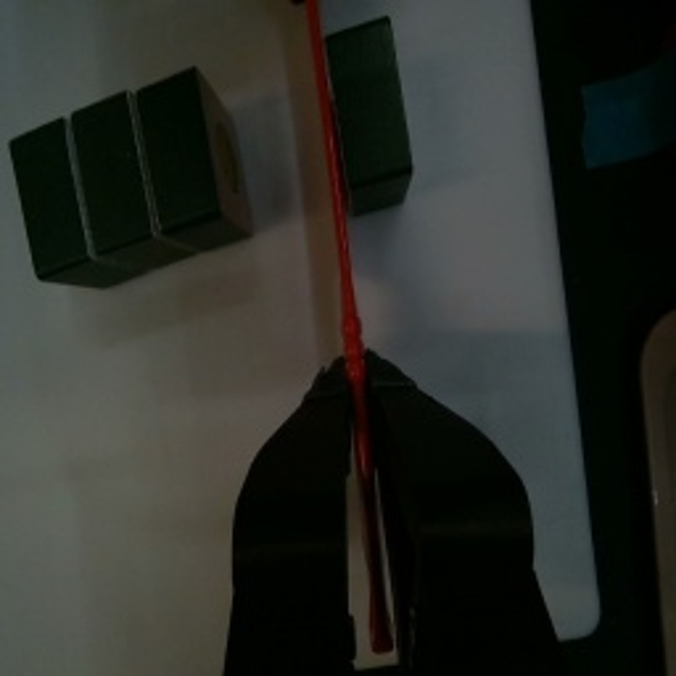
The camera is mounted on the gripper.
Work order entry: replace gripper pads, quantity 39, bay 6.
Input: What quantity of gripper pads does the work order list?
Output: 39 gripper pads
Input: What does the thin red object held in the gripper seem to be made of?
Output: It seems to be made of plastic.
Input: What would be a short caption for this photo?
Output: Gripper holding a red tool near dark blocks
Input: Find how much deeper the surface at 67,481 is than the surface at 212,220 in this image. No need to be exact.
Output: About 0.05 m
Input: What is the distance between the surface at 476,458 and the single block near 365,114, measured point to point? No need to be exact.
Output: About 0.08 m
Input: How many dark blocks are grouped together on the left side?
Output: Three
